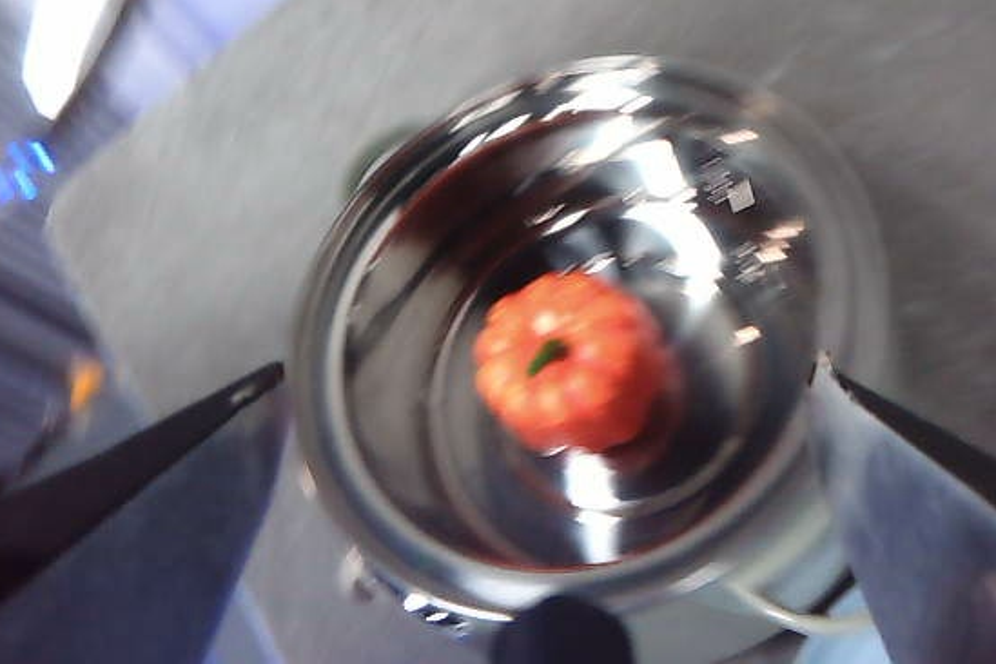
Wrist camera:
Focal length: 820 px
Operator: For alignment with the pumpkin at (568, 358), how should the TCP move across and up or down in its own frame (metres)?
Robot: right 0.008, then down 0.098
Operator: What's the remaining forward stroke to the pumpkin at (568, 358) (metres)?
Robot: 0.175
